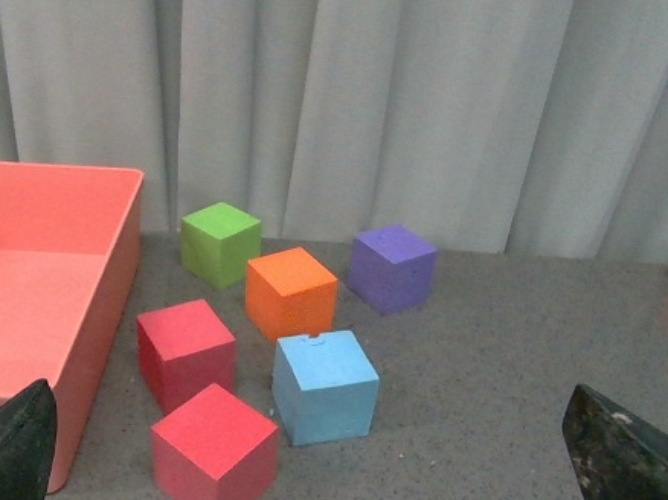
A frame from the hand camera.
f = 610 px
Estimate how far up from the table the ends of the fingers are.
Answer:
The fingertips are 27.8 cm off the table.
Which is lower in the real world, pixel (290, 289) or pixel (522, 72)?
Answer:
Of pixel (290, 289) and pixel (522, 72), pixel (290, 289) is lower.
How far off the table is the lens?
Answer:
The camera is 34.9 cm above the table.
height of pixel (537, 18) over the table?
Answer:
Pixel (537, 18) is 26.5 cm above the table.
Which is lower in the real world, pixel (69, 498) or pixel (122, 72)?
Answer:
Of pixel (69, 498) and pixel (122, 72), pixel (69, 498) is lower.
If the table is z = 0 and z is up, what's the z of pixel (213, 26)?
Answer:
Relative to the table, the height of pixel (213, 26) is 23.8 cm.
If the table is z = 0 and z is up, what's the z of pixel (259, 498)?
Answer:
Measured up from the table, pixel (259, 498) is at 0.0 cm.
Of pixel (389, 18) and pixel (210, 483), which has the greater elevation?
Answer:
Of pixel (389, 18) and pixel (210, 483), pixel (389, 18) is higher.
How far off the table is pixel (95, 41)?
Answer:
Measured up from the table, pixel (95, 41) is at 21.5 cm.
